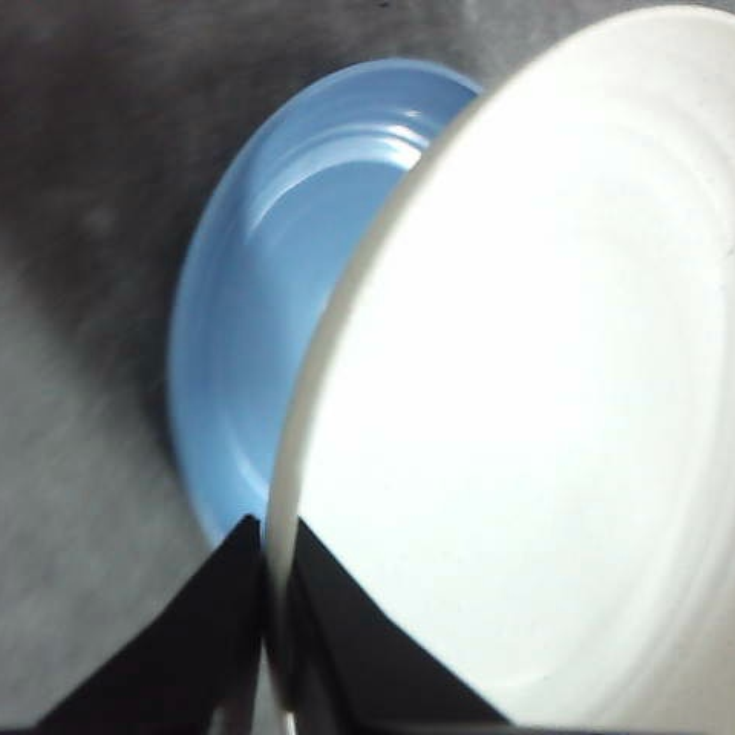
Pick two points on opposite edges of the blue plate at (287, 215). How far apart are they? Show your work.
Physical size ≈ 15.1 cm
Edges: (181, 467), (387, 60)
Size in pixels = √((387 - 181)² + (467 - 60)²) = 456 px
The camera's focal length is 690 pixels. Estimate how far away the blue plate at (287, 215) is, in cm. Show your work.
Distance from the camera = focal length · physical size / size in pixels = 690 · 15.1 / 456 = 22.8 cm
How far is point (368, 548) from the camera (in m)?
0.127
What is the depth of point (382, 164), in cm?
26.0
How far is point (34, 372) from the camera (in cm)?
20.5
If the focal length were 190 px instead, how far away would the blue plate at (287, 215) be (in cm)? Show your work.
Distance from the camera = focal length · physical size / size in pixels = 190 · 15.1 / 456 = 6.3 cm
